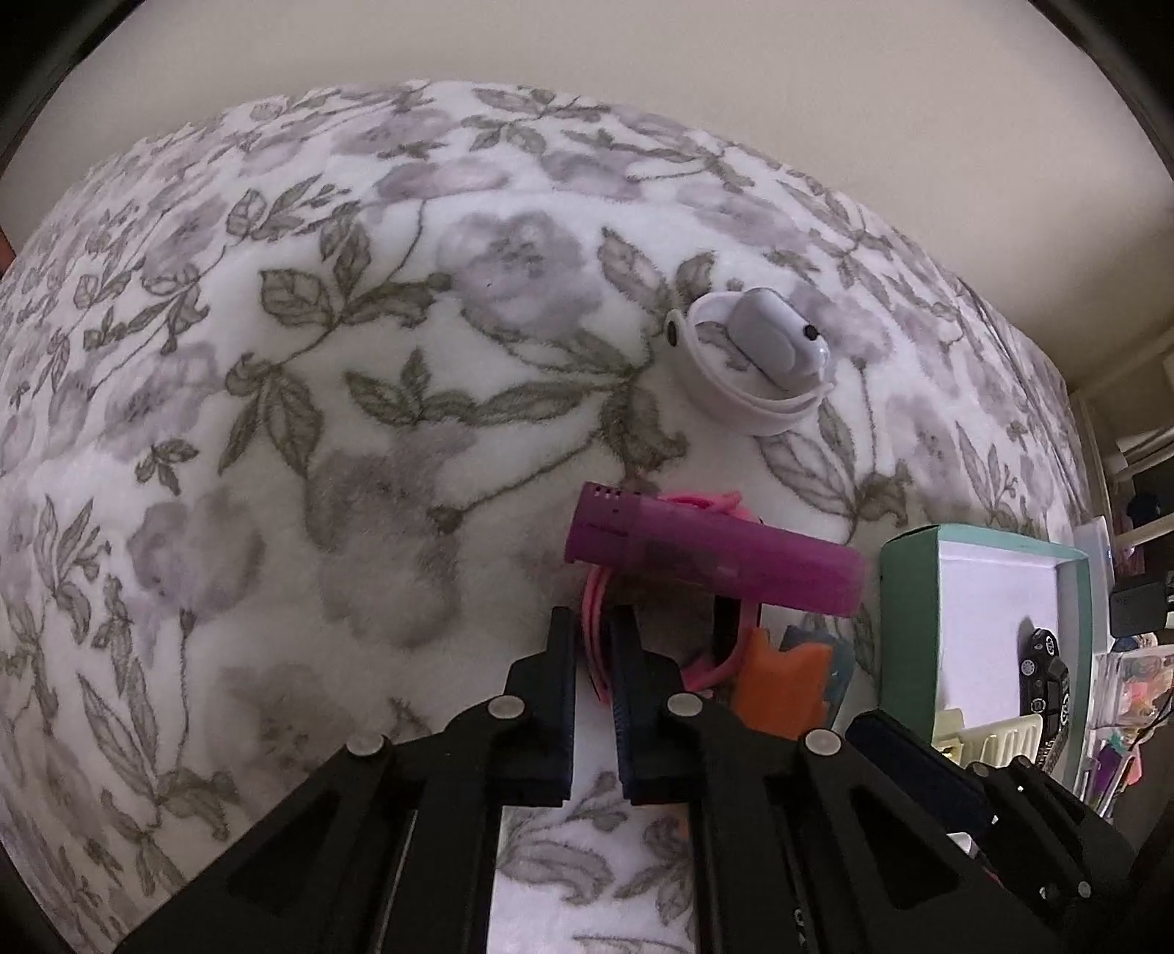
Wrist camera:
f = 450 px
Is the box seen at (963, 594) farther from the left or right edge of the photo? left
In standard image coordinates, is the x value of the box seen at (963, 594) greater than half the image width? yes
